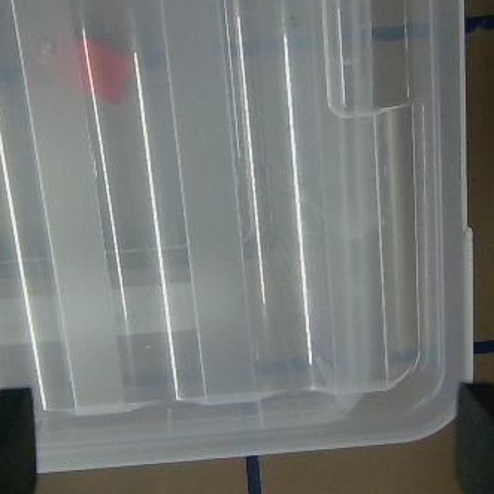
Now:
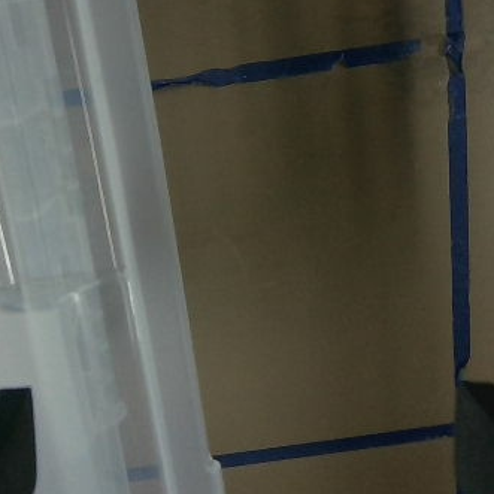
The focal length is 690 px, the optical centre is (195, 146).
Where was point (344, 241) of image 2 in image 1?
[475, 171]
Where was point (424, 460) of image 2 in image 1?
out of view
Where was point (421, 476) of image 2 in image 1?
out of view
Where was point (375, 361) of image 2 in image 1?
out of view
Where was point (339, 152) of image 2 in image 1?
[476, 98]
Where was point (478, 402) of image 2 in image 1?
on the gripper
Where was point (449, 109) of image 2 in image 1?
out of view
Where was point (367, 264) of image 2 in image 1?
[493, 192]
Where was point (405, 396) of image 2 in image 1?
out of view
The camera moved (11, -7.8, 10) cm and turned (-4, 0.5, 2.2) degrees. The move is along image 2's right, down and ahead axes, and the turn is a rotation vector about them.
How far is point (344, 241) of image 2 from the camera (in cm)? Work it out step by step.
Same point in image 1: (475, 171)
Lens distortion: small
Without the rotation = (475, 171) rotated by (4, -0.5, -2.2) degrees = (468, 112)
Parallax in y = 112 - 241 = -129 px
Pixels from centre = 112 - 146 = -34 px
Depth = (focal length * move down - pixels from centre * move ahead) / parallax = (690 * (-7.8) - (-34) * 10) / (-129) = (-5382 - (-340)) / (-129) = -5042 / (-129) = 39.1 cm
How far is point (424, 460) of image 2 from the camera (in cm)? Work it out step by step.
Same point in image 1: out of view, so can't triangulate
Depth ~ 43.3 cm
